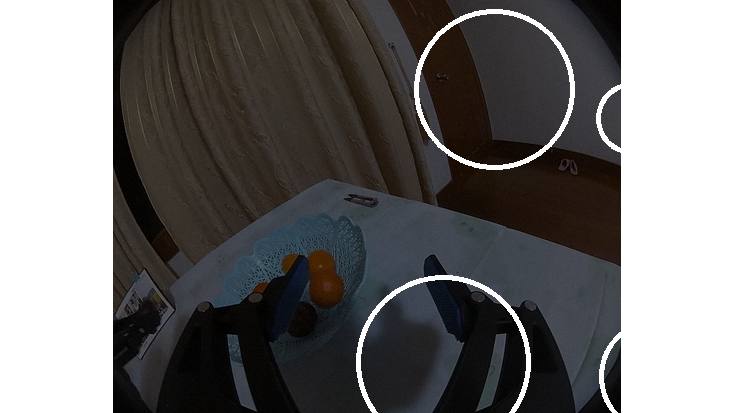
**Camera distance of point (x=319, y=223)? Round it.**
27 cm.

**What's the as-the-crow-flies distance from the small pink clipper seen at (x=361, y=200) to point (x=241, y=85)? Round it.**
58 cm.

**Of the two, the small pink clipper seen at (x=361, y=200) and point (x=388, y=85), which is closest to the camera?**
The small pink clipper seen at (x=361, y=200).

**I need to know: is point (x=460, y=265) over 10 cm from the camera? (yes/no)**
Yes.

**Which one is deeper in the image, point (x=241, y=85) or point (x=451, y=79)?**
Point (x=451, y=79).

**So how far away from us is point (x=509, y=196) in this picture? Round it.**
128 cm.

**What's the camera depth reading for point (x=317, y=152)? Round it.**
78 cm.

